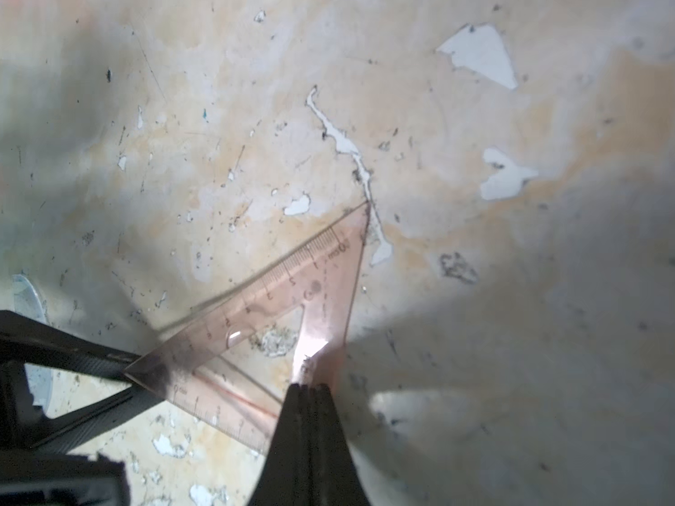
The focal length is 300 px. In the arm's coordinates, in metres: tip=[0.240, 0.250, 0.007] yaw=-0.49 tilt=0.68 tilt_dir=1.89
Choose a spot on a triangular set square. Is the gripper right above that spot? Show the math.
Triangular set square: pixel (271, 287)
Going straight down, the gripper lands at: (312, 395)
Gap right in the image ~ -0.016 m
Gap up in the image ~ 0.031 m
Image right, in the arm's axes = (cos(yaw), sin(yaw)) = (cos(-0.49), sin(-0.49)) = (0.882, -0.471)
Image up, in the arm's axes = (-sin(yaw), cos(yaw)) = (0.471, 0.882)
Move = gap right * image right + gap up * image up = -0.016 * (0.882, -0.471) + 0.031 * (0.471, 0.882) = (0.000, 0.035) m
Target = tip + move = (0.240, 0.250) + (0.000, 0.035) = (0.240, 0.285) m
Length of the move = sqrt(0.000**2 + 0.035**2) = 0.035 m
Lined up (within 0.02 m)? 0.035 >= 0.02, so no
